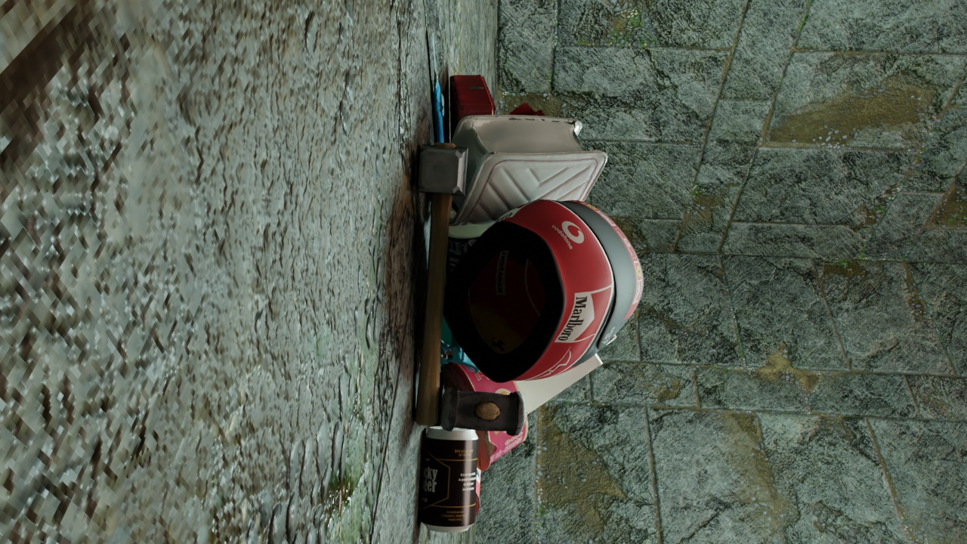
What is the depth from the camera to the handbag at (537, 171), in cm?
90.5
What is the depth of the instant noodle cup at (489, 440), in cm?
108.7
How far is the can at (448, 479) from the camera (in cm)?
91.9
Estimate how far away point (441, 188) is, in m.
0.765
